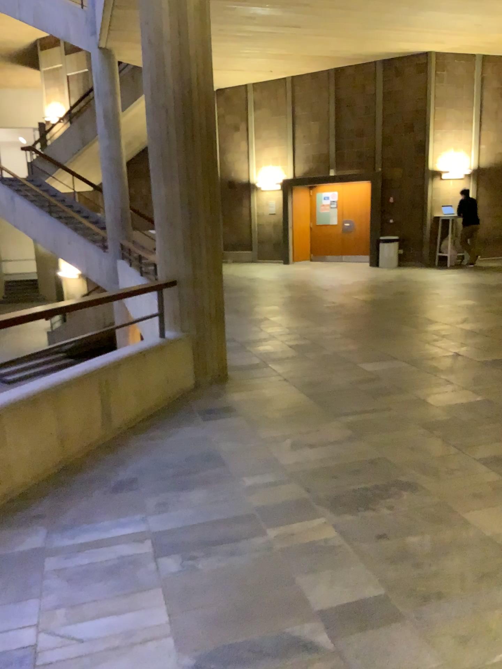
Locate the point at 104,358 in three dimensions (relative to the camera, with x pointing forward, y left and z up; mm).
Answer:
(3709, 968, -206)

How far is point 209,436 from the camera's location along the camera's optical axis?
3555mm

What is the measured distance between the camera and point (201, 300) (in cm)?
458

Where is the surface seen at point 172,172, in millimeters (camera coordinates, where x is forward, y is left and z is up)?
(4254, 591, 1182)

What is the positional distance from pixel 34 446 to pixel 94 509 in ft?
1.89

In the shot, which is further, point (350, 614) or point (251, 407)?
point (251, 407)

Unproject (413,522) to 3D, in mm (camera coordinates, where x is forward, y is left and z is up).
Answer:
(2516, -737, -884)

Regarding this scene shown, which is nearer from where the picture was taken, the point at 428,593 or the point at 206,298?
the point at 428,593

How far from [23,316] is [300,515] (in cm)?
180

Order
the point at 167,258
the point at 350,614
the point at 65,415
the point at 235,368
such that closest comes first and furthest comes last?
the point at 350,614 → the point at 65,415 → the point at 167,258 → the point at 235,368

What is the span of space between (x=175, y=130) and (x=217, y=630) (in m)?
3.45

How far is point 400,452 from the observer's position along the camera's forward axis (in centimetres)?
324

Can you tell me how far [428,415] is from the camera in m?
3.79

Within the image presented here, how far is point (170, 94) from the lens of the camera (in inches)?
164

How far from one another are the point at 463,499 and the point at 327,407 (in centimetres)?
140

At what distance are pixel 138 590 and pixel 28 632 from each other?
0.40m

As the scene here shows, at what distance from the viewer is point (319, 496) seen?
2770mm

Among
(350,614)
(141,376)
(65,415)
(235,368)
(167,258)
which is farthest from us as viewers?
(235,368)

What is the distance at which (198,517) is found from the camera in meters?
2.62

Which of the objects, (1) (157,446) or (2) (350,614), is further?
(1) (157,446)

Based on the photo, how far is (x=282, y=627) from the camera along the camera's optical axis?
1922 mm

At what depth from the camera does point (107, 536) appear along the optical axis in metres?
2.50

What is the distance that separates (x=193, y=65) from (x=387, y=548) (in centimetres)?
370
